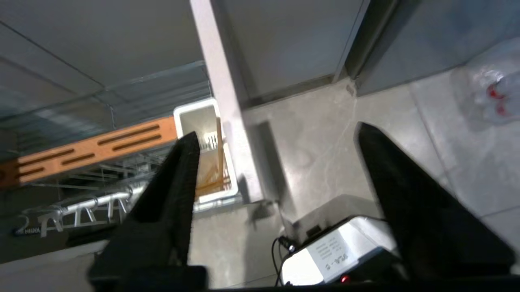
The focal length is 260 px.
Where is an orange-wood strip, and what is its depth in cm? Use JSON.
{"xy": [143, 136], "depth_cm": 45.0}
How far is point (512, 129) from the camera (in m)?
0.917
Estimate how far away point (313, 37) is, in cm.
68.1
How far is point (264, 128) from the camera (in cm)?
99.7
